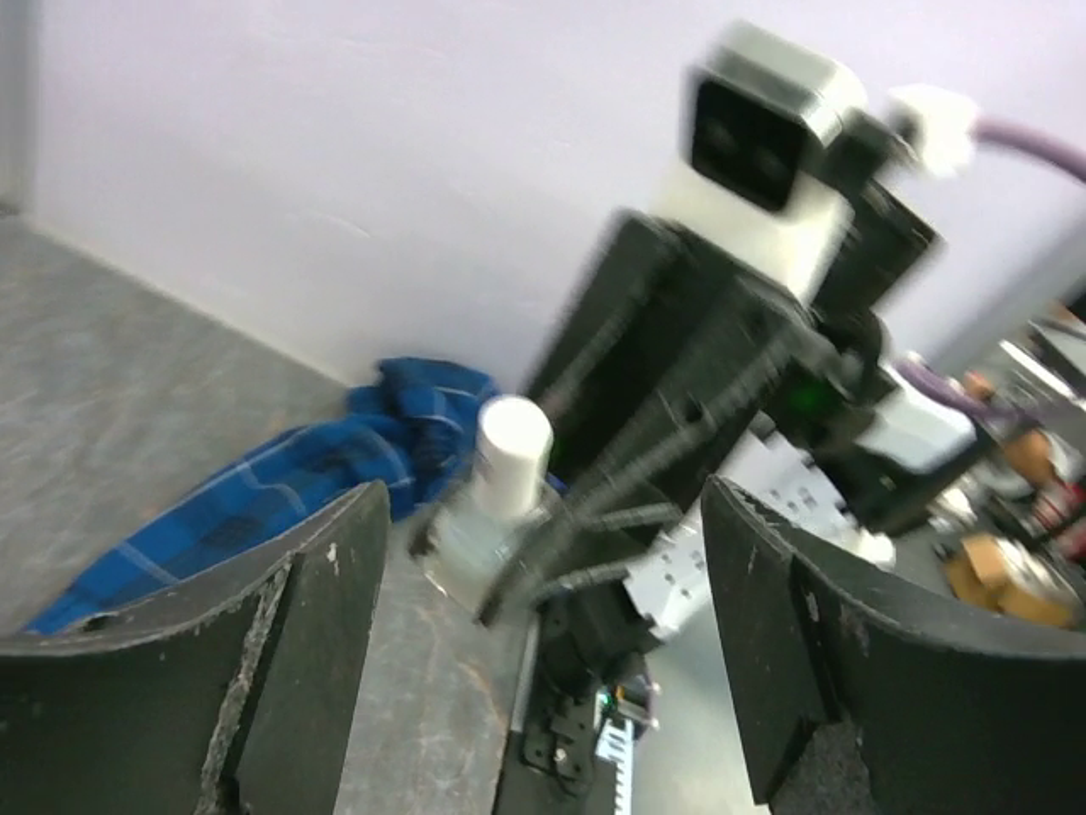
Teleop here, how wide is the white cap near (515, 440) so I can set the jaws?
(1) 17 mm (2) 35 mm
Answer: 1
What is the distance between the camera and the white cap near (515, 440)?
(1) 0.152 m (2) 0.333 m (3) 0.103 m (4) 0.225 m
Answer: 1
